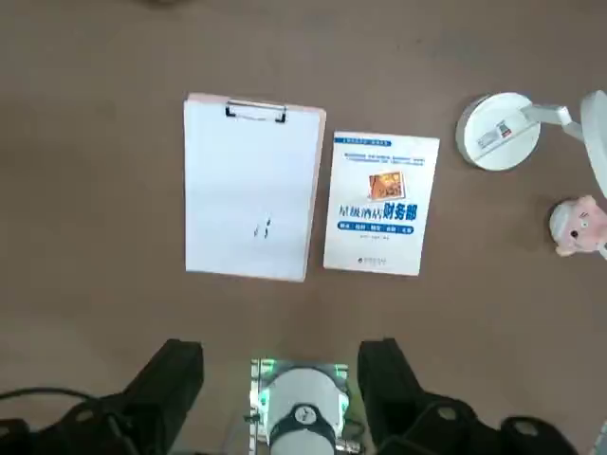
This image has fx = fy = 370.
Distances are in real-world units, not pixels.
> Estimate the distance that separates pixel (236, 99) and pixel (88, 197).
Approximately 31.7 cm.
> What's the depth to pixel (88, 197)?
Approximately 64.1 cm.
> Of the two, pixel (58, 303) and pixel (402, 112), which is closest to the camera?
Pixel (402, 112).
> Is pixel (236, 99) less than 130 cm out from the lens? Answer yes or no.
Yes.
